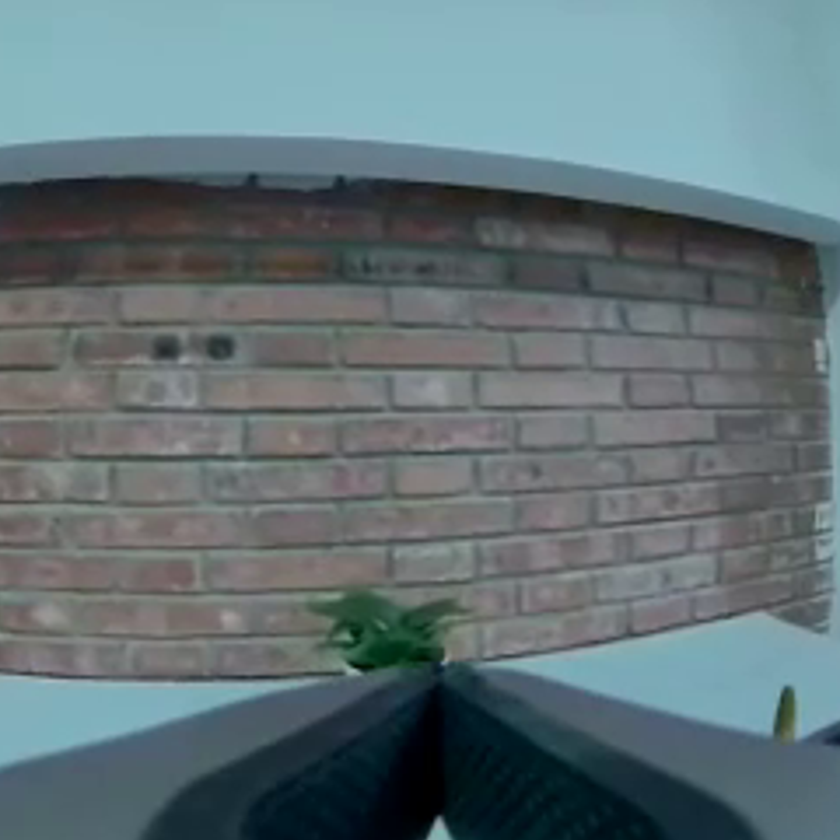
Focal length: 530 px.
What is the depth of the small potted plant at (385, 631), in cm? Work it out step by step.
Physical span ≈ 12.0 cm
Opposite edges: (327, 631), (446, 631)
Span in the image = 446 − 327 = 119 px
Depth = focal length × physical span / span in the image = 530 × 12.0 / 119 = 53.4 cm
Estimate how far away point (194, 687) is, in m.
0.587
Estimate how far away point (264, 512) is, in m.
0.646
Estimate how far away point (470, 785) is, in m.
0.091
